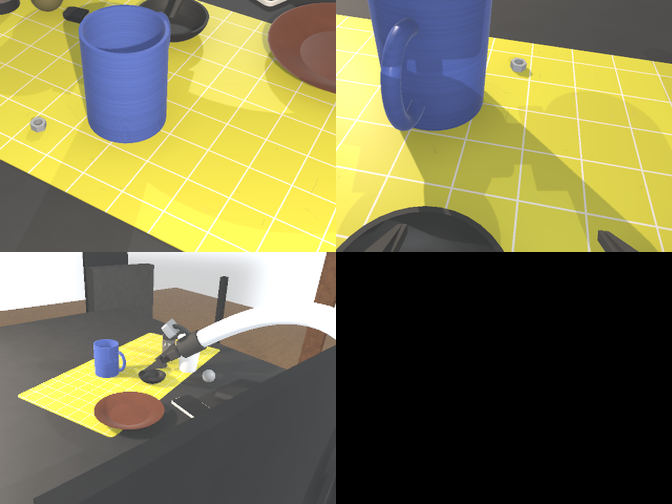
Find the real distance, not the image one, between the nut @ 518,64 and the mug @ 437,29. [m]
0.123 meters

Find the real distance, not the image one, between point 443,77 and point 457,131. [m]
0.047 meters

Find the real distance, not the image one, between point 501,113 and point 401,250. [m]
0.122 meters

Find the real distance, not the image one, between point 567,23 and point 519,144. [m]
0.206 meters

